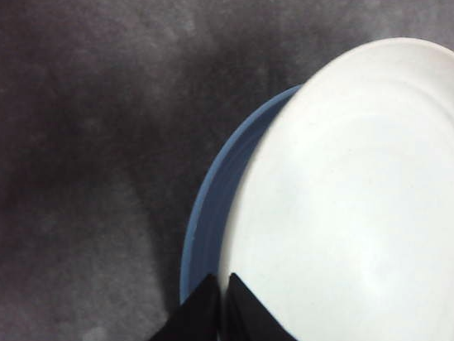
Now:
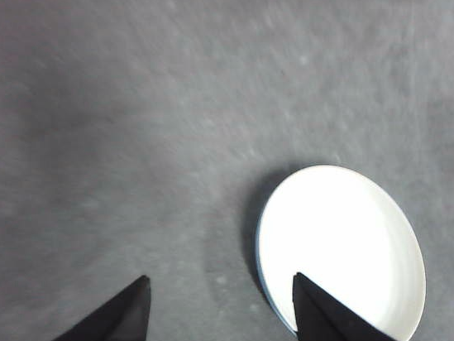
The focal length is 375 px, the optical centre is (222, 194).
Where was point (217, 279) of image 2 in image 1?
[82, 335]
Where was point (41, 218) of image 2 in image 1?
out of view
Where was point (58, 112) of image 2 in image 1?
out of view
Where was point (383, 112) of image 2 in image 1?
out of view
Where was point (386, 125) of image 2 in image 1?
[436, 8]
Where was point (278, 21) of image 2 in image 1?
out of view
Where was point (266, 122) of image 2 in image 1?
out of view
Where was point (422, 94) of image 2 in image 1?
out of view
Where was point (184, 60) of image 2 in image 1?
out of view
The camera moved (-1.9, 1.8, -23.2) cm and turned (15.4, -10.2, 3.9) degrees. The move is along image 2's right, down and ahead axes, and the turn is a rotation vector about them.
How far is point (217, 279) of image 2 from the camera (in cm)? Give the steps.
Same point in image 1: (82, 335)
Lens distortion: small
With the camera's turn undone = (82, 335) rotated by (-15.4, 10.2, -3.9) degrees = (153, 464)
Disparity in y = 464 - 279 = 185 px
Pixels from centre = 464 - 194 = 270 px
Depth = (focal length * move down - pixels from centre * move ahead) / disparity = (375 * 1.8 - 270 * (-23.2)) / 185 = (675 - (-6264)) / 185 = 6939 / 185 = 37.5 cm
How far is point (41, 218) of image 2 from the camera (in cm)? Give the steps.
Same point in image 1: out of view, so can't triangulate
Estimated depth ≈ 34.5 cm
